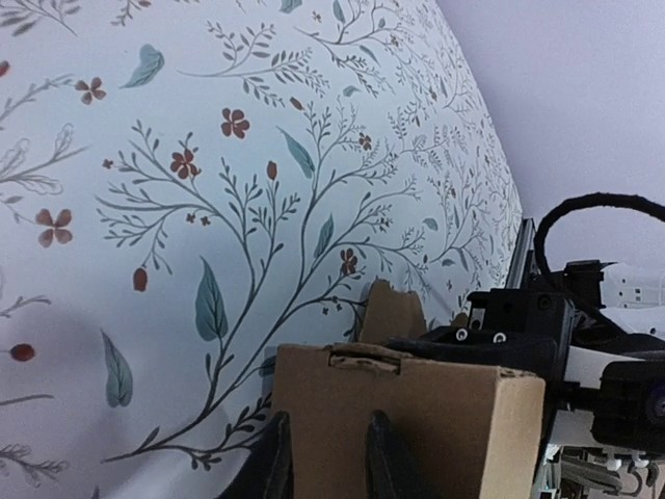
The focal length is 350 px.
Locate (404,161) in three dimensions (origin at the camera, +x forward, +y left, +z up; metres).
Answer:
(0.270, -0.060, 0.065)

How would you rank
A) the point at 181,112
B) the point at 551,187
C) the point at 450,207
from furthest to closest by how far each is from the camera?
the point at 551,187, the point at 450,207, the point at 181,112

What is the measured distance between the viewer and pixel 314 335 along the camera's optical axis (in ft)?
0.555

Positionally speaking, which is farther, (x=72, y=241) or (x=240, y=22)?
(x=240, y=22)

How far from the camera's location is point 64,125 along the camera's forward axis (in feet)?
0.321

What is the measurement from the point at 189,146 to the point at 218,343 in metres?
0.082

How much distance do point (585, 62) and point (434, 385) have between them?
666 millimetres

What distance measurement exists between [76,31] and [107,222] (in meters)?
0.083

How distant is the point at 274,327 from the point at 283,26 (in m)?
0.179

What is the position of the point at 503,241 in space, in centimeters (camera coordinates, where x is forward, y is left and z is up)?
(44.9, -24.0, 0.4)

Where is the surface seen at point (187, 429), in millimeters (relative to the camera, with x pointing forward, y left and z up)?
(113, 53, -70)

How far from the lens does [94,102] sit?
0.107 metres

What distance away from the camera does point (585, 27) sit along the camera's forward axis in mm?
424

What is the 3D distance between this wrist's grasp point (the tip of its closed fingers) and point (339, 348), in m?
0.028

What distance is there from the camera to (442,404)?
80 mm

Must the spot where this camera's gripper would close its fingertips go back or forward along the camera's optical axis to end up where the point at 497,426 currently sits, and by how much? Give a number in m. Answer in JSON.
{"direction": "back", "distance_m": 0.022}

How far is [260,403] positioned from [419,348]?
7.2 centimetres

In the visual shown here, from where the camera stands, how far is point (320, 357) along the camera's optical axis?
119mm

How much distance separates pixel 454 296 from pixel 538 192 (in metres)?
0.463

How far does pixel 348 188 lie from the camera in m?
0.210

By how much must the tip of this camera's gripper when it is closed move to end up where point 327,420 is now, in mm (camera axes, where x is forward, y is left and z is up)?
(16, 1, -6)

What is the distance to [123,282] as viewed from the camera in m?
0.108

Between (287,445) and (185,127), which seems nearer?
(287,445)

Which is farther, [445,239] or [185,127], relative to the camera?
[445,239]

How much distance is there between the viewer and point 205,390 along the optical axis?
12.3 cm

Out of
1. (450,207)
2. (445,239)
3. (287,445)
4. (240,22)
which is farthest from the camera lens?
(450,207)

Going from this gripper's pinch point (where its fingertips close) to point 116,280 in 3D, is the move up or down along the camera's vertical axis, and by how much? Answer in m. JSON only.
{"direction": "up", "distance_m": 0.040}
